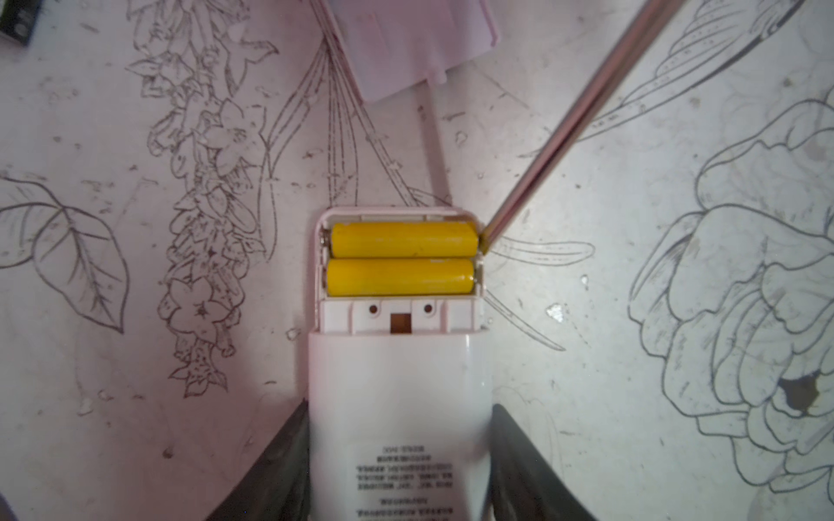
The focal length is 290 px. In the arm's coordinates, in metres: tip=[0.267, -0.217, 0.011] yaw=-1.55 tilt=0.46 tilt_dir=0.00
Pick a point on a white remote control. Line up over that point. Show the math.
White remote control: pixel (396, 383)
Going straight down, the gripper lands at: (397, 424)
Gap right in the picture ≈ -0.001 m
Gap up in the picture ≈ 0.018 m
Picture right, in the arm's axes = (cos(yaw), sin(yaw)) = (cos(-1.55), sin(-1.55)) = (0.021, -1.000)
Picture up, in the arm's axes = (-sin(yaw), cos(yaw)) = (1.000, 0.021)
Move = gap right × picture right + gap up × picture up = -0.001 × (0.021, -1.000) + 0.018 × (1.000, 0.021) = (0.018, 0.001) m
Target = tip + move = (0.267, -0.217) + (0.018, 0.001) = (0.285, -0.216) m
Distance to move = √(0.018² + 0.001²) = 0.018 m
Lined up before moving (within 0.02 m)? 0.018 < 0.02, so yes
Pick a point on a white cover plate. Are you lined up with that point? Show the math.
White cover plate: pixel (406, 40)
Going straight down, the gripper lands at: (397, 424)
Gap right in the picture ≈ 0.003 m
Gap up in the picture ≈ 0.115 m
Picture right, in the arm's axes = (cos(yaw), sin(yaw)) = (cos(-1.55), sin(-1.55)) = (0.021, -1.000)
Picture up, in the arm's axes = (-sin(yaw), cos(yaw)) = (1.000, 0.021)
Move = gap right × picture right + gap up × picture up = 0.003 × (0.021, -1.000) + 0.115 × (1.000, 0.021) = (0.115, -0.001) m
Target = tip + move = (0.267, -0.217) + (0.115, -0.001) = (0.382, -0.218) m
Distance to move = √(0.115² + (-0.001)²) = 0.115 m
Lined up (within 0.02 m)? 0.115 ≥ 0.02, so no
